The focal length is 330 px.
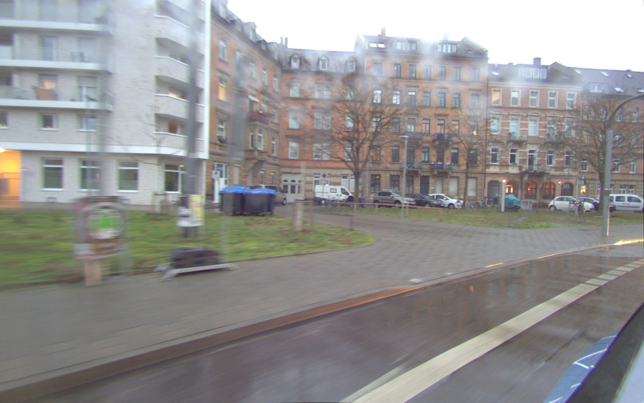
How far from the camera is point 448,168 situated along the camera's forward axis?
41.5 meters

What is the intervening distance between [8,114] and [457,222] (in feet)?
104

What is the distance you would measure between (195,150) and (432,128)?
125ft

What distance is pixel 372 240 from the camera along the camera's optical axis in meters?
9.98

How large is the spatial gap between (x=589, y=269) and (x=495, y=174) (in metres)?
39.9

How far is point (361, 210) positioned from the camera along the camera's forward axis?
24766mm

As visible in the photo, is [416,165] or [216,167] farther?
[416,165]

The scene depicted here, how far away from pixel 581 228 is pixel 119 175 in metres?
29.9

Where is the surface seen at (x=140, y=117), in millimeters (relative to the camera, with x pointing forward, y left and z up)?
(25123, 13405, 5834)

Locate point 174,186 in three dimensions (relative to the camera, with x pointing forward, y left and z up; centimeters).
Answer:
(3183, 1369, 98)

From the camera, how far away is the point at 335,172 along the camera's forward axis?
41.5 meters

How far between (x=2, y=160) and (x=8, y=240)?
89.4ft

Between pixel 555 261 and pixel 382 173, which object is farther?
pixel 382 173

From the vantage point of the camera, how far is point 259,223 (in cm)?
1355

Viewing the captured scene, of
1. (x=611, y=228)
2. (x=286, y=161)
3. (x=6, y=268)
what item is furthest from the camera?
(x=286, y=161)

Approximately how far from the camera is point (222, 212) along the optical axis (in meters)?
20.3

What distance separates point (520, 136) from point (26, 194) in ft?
171

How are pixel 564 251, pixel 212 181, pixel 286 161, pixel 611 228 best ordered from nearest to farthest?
pixel 564 251 → pixel 611 228 → pixel 212 181 → pixel 286 161

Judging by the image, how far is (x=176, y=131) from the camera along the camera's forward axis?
90.7 feet

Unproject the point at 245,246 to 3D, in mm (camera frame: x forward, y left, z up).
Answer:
(8523, 1845, -1201)

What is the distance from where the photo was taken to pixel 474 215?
856 inches

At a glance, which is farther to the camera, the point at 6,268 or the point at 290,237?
the point at 290,237

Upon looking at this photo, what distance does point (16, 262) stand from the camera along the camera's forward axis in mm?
5865
